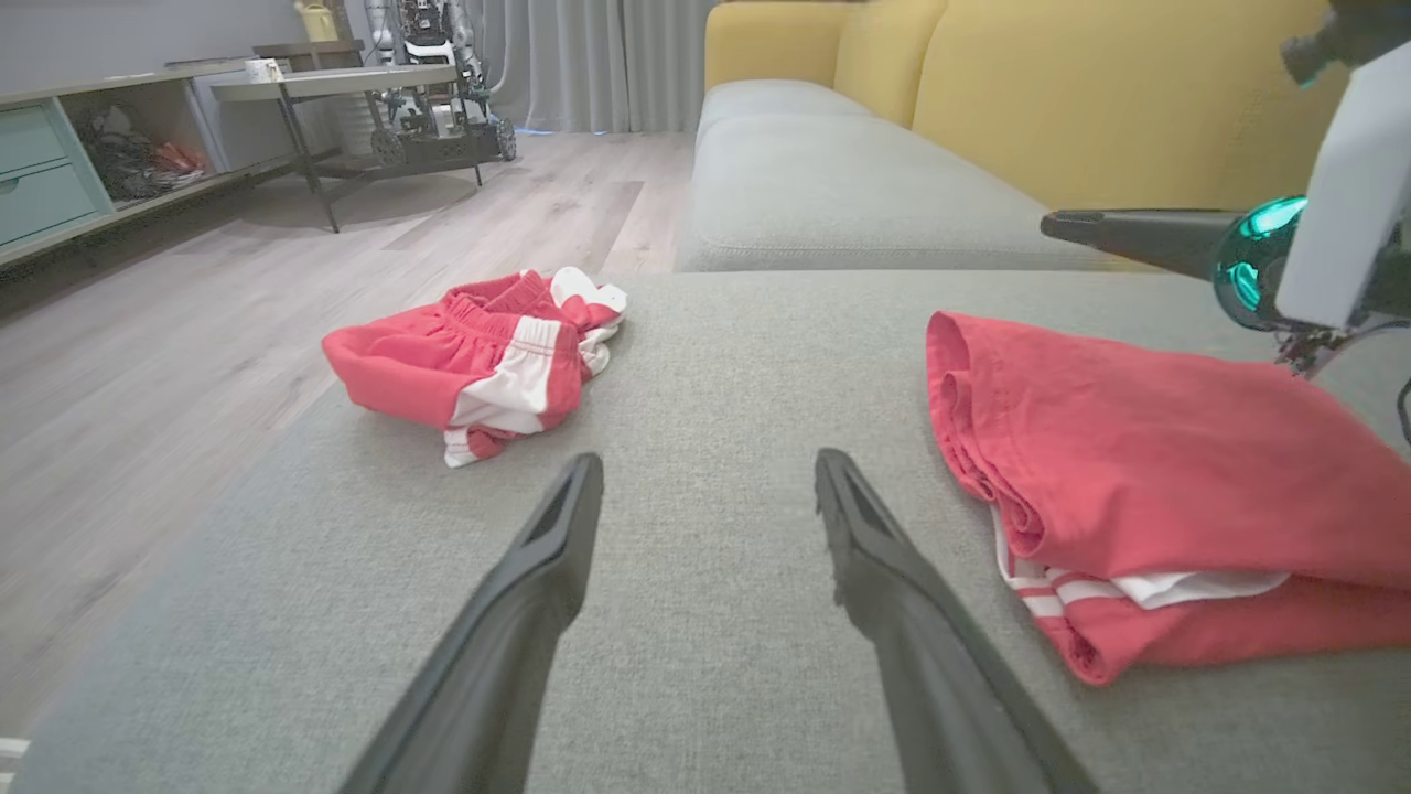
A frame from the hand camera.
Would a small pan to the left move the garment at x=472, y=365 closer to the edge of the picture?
no
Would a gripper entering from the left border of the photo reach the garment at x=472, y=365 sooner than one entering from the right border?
yes
